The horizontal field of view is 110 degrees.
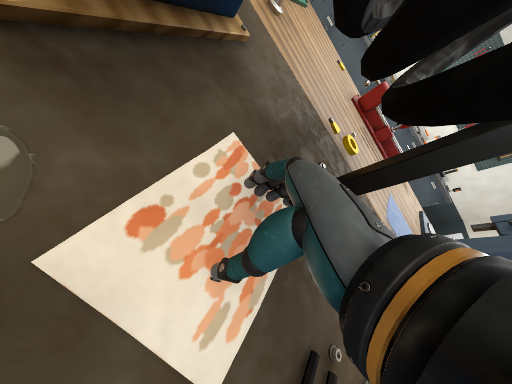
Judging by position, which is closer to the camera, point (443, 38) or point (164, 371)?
point (443, 38)

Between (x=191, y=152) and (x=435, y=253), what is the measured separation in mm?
245

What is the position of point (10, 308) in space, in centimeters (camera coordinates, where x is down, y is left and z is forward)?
(7.8, 16.5, 12.1)

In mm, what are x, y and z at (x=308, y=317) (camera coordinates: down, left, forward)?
(196, -82, 282)

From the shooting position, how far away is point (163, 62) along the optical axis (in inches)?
10.16

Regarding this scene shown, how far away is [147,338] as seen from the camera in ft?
0.517

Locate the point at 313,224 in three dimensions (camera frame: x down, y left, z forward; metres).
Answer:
(0.016, -0.028, 0.087)

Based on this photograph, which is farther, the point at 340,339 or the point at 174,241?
the point at 340,339

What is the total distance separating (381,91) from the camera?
2.652 feet

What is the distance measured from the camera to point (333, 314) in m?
0.320

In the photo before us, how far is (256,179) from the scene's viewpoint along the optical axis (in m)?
0.197

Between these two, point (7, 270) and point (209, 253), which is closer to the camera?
point (7, 270)

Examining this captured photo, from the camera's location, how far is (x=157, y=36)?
0.871ft

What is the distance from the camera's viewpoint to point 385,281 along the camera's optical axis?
0.179 feet

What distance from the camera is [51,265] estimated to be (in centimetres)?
13.6

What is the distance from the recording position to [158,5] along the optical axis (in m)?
0.261

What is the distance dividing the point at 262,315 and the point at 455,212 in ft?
16.804

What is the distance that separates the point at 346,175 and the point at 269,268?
1.121 feet

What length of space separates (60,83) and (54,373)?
9.51 inches

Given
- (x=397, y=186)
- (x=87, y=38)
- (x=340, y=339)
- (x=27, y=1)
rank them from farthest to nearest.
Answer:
1. (x=397, y=186)
2. (x=340, y=339)
3. (x=87, y=38)
4. (x=27, y=1)

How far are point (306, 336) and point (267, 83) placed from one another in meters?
0.495

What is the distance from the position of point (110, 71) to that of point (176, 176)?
14.1 cm

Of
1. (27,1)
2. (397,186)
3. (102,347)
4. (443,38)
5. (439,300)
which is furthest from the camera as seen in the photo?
(397,186)
